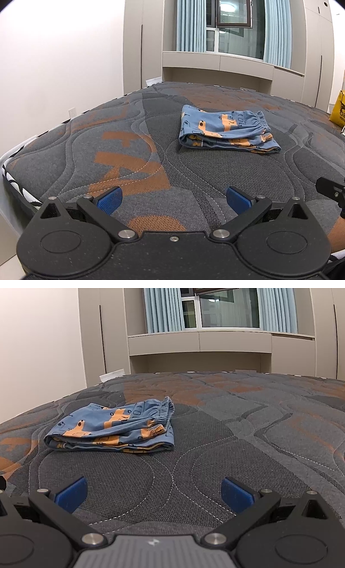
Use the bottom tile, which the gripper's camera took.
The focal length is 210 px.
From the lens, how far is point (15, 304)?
1106 mm

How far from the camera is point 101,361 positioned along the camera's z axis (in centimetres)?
205.1

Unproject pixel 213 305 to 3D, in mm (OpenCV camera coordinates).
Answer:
(552, -1571, 2321)

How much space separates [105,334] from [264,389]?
1.750 metres

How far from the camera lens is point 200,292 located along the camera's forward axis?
2.086m

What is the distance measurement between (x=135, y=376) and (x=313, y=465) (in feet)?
4.242

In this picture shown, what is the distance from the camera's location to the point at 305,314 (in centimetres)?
157.5

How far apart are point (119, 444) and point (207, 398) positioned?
41.2 cm

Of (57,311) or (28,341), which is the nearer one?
(28,341)

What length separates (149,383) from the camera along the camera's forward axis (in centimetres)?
103.5

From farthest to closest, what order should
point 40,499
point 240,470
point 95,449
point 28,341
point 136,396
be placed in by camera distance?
point 28,341, point 136,396, point 95,449, point 240,470, point 40,499

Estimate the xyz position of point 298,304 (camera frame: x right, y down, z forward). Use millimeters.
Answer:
(1425, -1339, 1682)

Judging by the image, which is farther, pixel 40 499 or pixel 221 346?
pixel 221 346

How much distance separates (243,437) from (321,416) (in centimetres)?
29.2

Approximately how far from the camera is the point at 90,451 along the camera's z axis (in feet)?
1.080

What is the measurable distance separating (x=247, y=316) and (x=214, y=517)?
9.148 feet

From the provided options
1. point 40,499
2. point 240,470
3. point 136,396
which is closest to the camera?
point 40,499

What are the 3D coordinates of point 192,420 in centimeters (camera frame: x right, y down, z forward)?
(4.5, -1.7, 46.3)

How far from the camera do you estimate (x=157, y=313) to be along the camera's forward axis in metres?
2.174

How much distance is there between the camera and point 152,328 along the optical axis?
2.247m

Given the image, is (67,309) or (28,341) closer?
(28,341)

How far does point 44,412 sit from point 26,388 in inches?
44.64

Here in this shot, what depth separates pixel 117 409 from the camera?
0.437 metres
